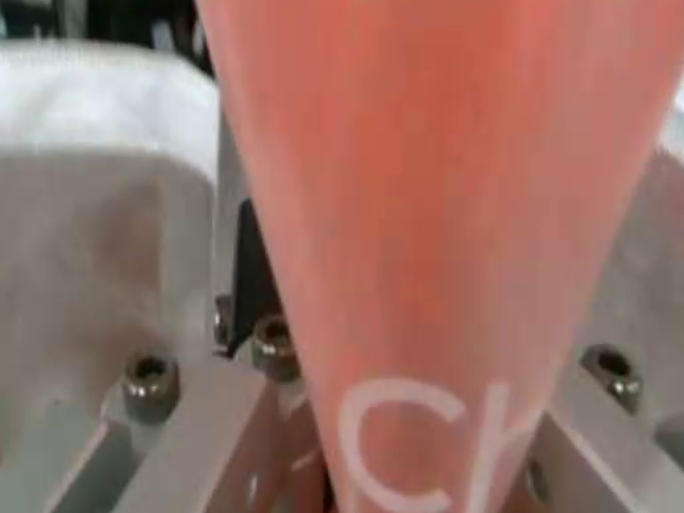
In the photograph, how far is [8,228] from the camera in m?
0.208

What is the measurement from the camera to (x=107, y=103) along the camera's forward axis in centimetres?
19.3

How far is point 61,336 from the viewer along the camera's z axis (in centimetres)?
24.0

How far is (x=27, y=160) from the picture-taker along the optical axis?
0.193 metres

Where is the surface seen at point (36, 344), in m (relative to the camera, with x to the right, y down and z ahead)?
(-0.118, 0.026, 0.238)

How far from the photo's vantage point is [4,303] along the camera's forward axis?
0.224 meters

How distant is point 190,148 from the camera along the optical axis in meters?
0.205

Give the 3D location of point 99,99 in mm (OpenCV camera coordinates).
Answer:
(-76, -36, 191)

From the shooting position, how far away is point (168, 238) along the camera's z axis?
0.745ft

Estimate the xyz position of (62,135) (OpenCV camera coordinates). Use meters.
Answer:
(-0.088, -0.028, 0.191)

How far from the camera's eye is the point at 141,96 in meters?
0.196

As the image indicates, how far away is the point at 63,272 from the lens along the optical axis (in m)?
0.227
